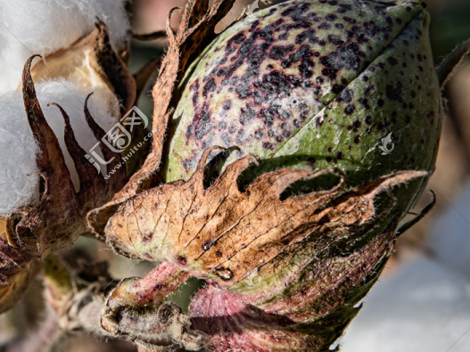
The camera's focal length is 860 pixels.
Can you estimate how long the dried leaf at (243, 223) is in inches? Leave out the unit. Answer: 1.7
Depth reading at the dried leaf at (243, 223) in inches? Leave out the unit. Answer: 4.4
